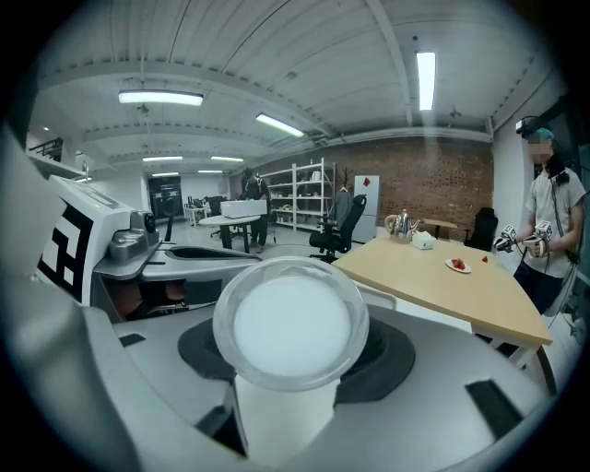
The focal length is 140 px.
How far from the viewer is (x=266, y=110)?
224.9 centimetres

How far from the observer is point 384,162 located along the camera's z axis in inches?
106.41

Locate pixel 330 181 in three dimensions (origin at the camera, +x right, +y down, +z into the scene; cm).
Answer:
(97.1, -143.9, 370.5)

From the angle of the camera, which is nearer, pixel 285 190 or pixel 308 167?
pixel 308 167

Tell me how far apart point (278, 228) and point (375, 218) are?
2.882 m

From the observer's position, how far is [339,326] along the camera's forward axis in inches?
3.05

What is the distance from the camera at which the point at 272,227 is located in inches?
180.21

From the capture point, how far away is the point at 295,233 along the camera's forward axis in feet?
12.884

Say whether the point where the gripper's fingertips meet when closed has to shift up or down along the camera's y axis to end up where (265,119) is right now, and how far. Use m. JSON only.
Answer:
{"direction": "up", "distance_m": 2.056}

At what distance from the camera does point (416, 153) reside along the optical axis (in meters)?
2.191

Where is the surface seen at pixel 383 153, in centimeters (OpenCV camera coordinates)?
(203.9, -183.3, 266.3)

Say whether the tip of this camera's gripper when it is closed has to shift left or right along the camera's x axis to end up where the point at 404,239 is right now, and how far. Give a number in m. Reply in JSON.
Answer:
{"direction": "right", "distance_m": 0.793}

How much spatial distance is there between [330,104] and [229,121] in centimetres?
222.0

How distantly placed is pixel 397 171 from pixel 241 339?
368.1 cm

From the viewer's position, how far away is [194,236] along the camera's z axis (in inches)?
147.93

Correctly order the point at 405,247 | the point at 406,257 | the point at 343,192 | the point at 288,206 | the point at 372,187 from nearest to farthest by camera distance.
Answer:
the point at 406,257 → the point at 405,247 → the point at 372,187 → the point at 343,192 → the point at 288,206

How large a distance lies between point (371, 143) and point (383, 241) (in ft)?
10.270

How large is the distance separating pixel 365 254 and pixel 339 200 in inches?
102.64

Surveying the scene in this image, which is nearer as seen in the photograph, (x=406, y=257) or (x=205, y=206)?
(x=406, y=257)

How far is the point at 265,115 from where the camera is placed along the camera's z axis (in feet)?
6.385

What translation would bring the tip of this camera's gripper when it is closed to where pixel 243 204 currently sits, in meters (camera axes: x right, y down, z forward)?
(-0.772, -0.484, 1.906)

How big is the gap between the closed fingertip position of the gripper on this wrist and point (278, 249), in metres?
2.725

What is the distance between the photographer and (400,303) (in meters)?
0.333

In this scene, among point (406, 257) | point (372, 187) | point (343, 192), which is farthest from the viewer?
point (343, 192)

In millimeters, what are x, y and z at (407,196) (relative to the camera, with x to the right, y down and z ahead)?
(2460, -788, 2534)

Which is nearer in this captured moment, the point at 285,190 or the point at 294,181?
the point at 294,181

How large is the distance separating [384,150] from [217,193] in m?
6.486
